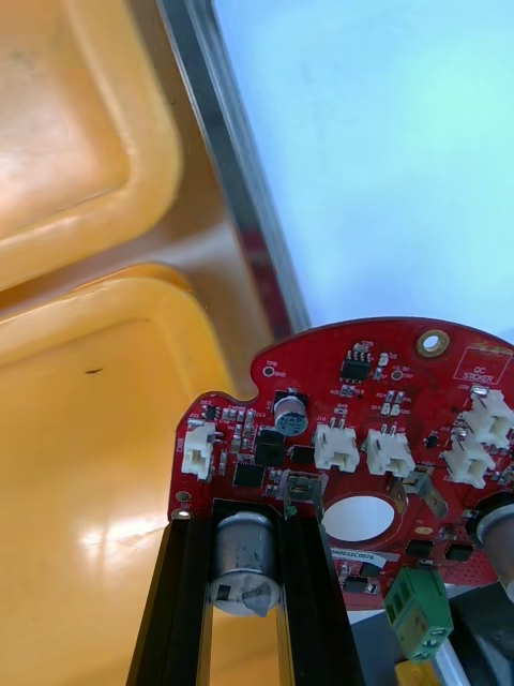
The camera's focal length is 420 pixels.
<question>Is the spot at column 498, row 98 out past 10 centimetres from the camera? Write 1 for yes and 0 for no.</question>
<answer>1</answer>
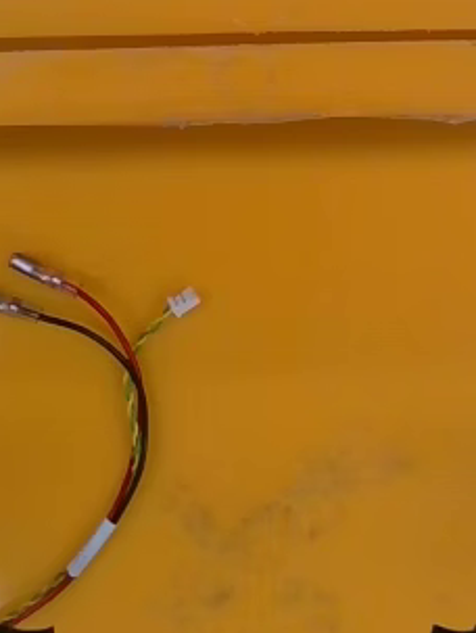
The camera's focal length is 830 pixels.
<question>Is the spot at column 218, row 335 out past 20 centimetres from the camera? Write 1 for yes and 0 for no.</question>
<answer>1</answer>
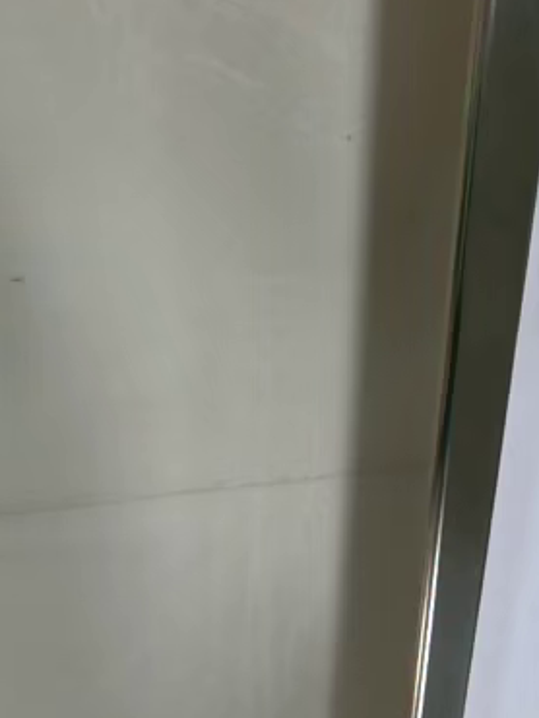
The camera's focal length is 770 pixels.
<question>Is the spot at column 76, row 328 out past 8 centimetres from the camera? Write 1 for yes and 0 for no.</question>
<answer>1</answer>
